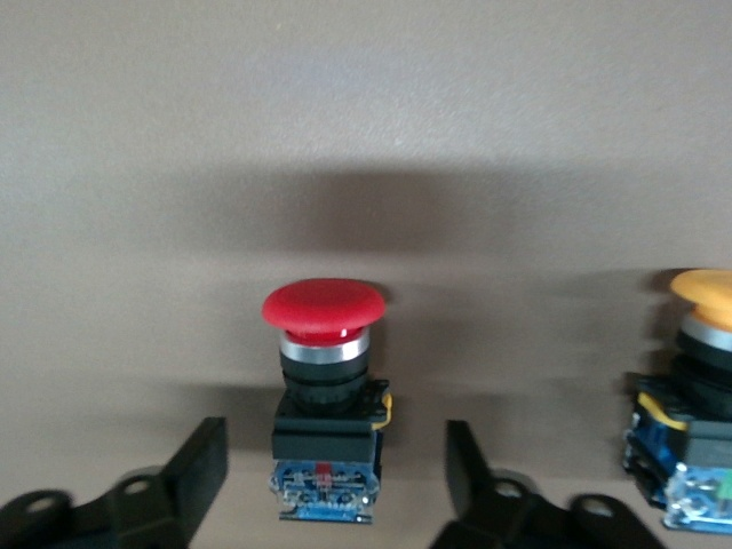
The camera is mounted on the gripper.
The distance of the spot at pixel x=399, y=160 from the yellow button @ x=705, y=388 is about 0.119 m.
The segment joining the spot at pixel x=113, y=129 and the spot at pixel x=237, y=349 has a length of 0.090 m.
Ranking the spot at pixel x=102, y=220 and the yellow button @ x=705, y=388 by depth, the farther comes out as the spot at pixel x=102, y=220.
The estimated depth of the spot at pixel x=518, y=20 from the camera is 0.137 m.
The spot at pixel x=116, y=106 sits 0.152 m from the camera.
The camera is separated from the spot at pixel x=399, y=160 by 0.149 m.
The spot at pixel x=116, y=106 and the spot at pixel x=102, y=220 are 0.041 m apart.
